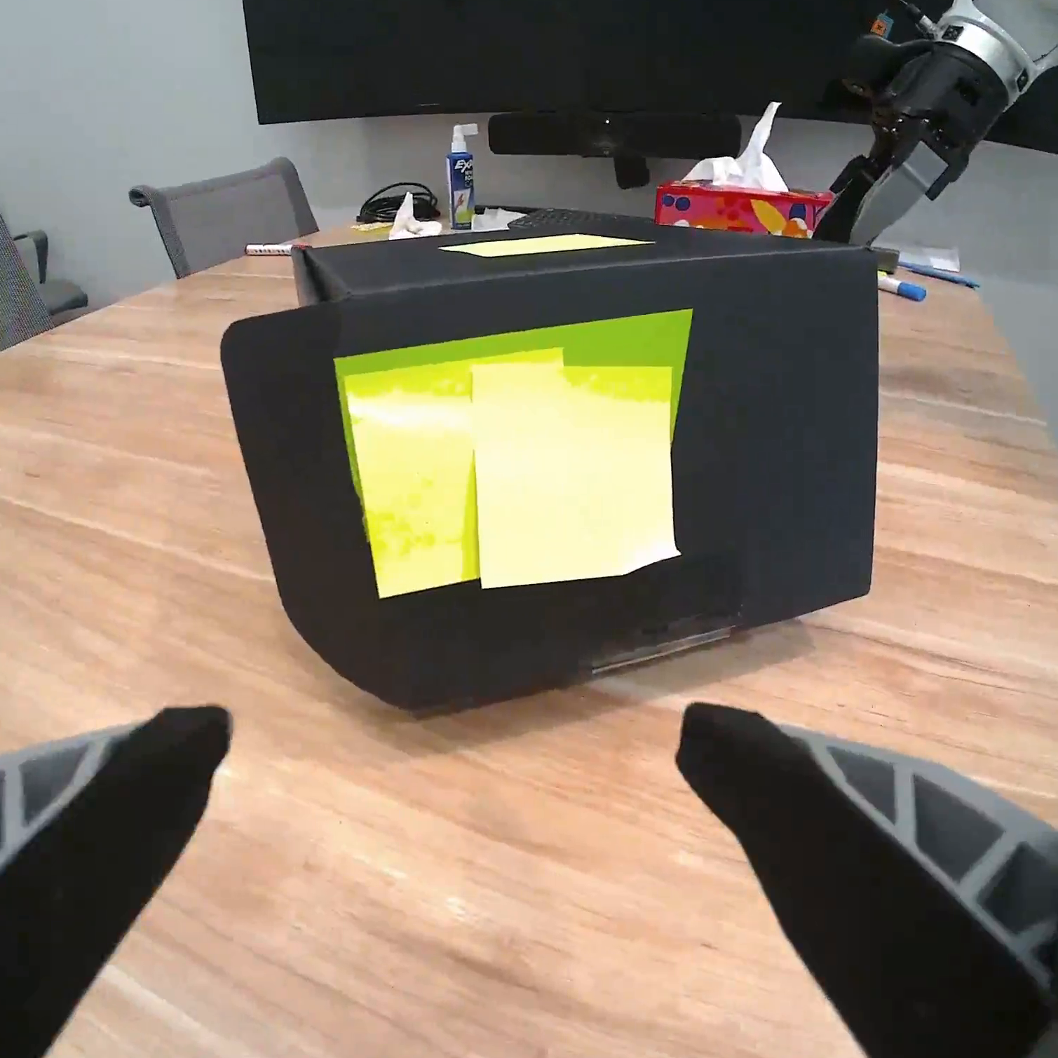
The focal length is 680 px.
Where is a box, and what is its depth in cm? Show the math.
Position in the image: (773, 447)
Endpoints: (252, 494), (878, 409)
Apparent size = √((878 - 252)² + (494 - 409)²) = 632 px
True size ≈ 25.9 cm
Depth = focal length × true size / apparent size = 680 × 25.9 / 632 = 27.9 cm
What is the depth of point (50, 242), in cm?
208.1
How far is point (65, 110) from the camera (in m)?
1.766
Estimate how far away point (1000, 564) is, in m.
0.367
